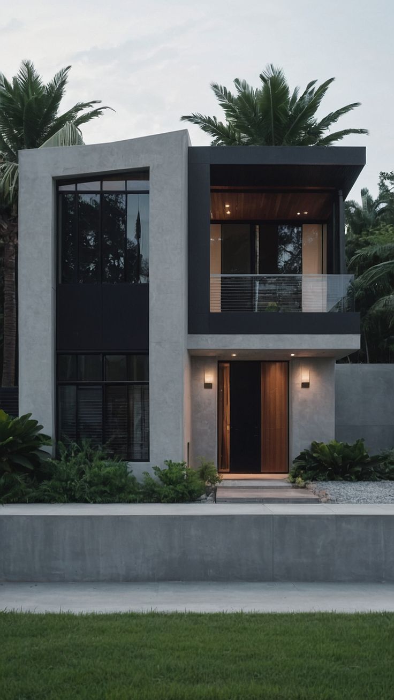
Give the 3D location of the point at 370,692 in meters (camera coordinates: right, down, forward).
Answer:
(1.29, 2.54, 4.86)

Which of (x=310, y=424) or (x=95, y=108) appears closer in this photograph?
(x=310, y=424)

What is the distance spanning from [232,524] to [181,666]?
13.2 feet

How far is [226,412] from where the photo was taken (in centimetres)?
1619

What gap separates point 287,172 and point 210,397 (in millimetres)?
5506

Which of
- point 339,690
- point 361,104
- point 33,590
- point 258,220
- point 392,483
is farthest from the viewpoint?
point 361,104

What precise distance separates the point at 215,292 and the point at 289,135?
8910 millimetres

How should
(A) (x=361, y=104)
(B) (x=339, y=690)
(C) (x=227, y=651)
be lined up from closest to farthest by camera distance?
(B) (x=339, y=690), (C) (x=227, y=651), (A) (x=361, y=104)

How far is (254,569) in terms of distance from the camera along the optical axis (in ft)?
30.3

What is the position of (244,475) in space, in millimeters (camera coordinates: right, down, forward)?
(1158, 3035, 15852)

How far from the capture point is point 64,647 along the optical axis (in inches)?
229

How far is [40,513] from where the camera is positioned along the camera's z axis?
955cm

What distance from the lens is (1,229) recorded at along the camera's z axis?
2334 centimetres

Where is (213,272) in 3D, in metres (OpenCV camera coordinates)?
(0.43, -2.02, 17.12)

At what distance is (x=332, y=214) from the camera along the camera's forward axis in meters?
15.9

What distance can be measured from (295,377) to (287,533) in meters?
6.86

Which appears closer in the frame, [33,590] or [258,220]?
[33,590]

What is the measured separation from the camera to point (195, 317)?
1409cm

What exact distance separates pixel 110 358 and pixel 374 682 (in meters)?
9.04

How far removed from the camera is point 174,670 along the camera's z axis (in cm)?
530

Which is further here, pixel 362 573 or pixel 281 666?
pixel 362 573

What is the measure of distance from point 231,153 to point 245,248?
3.64 metres

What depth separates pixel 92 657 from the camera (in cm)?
559
